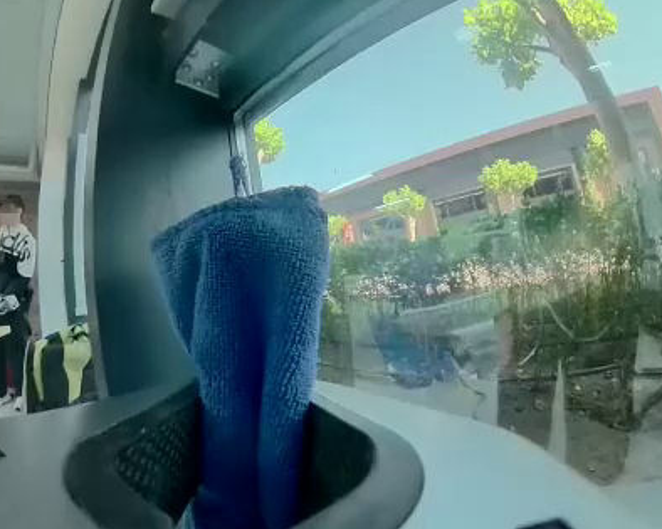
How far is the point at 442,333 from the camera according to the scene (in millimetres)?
162

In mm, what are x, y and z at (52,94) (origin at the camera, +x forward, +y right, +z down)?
(1029, -2207, -1500)

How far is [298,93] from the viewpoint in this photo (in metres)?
0.190

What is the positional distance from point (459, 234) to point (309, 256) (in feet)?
0.373

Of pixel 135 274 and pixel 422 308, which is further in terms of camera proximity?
pixel 422 308

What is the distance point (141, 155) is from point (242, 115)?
0.362 feet

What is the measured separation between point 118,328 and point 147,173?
4.07 inches

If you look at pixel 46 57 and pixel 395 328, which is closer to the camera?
pixel 395 328

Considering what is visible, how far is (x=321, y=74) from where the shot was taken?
0.176 meters

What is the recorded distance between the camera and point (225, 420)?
69 millimetres

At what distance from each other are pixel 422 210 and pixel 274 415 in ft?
0.469

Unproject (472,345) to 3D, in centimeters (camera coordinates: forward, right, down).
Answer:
(15.4, 8.8, 4.8)

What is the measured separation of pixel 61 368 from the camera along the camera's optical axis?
36.8 cm

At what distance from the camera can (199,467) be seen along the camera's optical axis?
71 mm

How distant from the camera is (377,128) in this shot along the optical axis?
0.170 meters

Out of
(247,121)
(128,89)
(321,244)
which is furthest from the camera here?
(247,121)

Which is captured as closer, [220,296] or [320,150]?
[220,296]

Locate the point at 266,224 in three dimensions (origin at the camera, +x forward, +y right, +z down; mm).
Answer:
(79, -20, -13)

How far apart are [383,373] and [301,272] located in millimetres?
134

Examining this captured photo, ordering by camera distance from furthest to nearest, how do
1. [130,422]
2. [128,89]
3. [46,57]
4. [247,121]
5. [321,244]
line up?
[46,57]
[247,121]
[128,89]
[321,244]
[130,422]

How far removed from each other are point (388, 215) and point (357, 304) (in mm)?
65

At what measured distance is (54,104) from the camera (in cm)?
112.9

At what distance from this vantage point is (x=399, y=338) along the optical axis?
17.4cm
